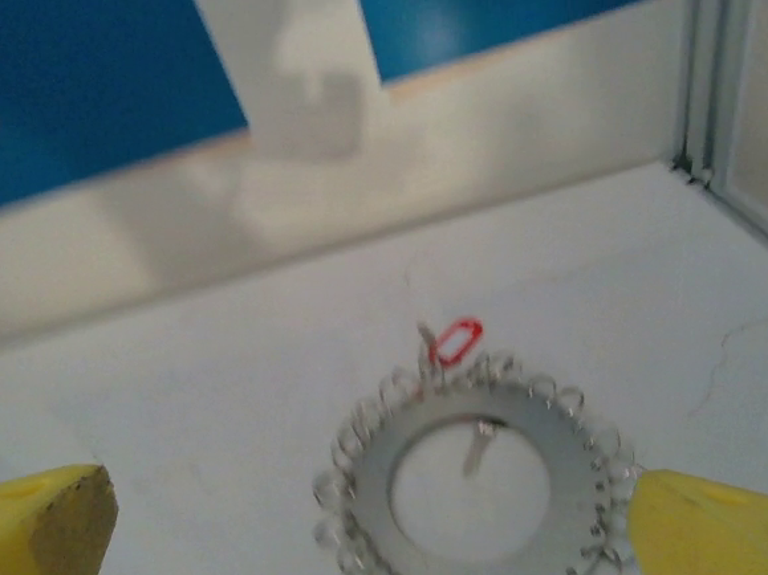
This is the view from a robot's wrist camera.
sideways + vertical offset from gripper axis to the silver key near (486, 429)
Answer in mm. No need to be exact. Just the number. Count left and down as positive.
(-69, 130)
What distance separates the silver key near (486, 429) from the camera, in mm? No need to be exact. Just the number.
307
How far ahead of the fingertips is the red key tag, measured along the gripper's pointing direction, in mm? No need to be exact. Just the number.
253
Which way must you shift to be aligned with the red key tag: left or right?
right
